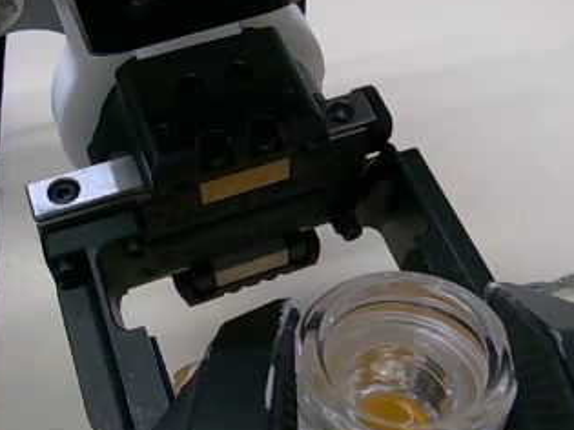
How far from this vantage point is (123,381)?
0.125 m

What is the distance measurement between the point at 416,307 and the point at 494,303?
0.010 metres

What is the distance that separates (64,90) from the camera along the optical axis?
15.9cm

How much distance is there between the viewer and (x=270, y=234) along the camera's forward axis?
0.167 metres

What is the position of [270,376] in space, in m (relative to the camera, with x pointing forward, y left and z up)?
(0.074, 0.002, -0.017)

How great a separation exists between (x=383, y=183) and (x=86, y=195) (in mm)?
64

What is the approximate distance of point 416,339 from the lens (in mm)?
93

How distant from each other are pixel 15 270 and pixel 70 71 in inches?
5.57

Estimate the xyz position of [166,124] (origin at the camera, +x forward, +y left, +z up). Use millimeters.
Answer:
(138, 22, 17)

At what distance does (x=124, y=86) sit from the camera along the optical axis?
0.461ft

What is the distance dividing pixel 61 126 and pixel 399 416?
0.353ft

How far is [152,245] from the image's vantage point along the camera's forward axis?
0.492 ft

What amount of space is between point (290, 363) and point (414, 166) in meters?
0.084

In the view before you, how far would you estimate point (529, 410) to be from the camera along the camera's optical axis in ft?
0.253

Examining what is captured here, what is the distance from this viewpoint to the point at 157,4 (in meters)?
0.121

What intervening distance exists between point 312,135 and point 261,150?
11 millimetres

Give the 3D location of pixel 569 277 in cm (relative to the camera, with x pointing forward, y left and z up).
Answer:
(25.3, -10.2, -2.3)

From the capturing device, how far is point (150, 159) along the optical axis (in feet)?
0.448
